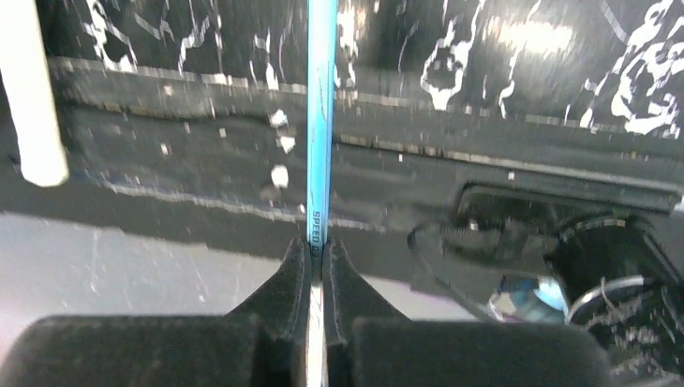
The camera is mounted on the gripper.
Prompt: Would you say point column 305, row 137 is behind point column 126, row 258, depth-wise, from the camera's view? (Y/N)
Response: N

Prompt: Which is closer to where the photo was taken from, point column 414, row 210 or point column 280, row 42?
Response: point column 280, row 42

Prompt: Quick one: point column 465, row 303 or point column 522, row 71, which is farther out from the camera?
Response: point column 465, row 303

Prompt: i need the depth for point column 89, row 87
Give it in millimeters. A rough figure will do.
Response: approximately 280 mm

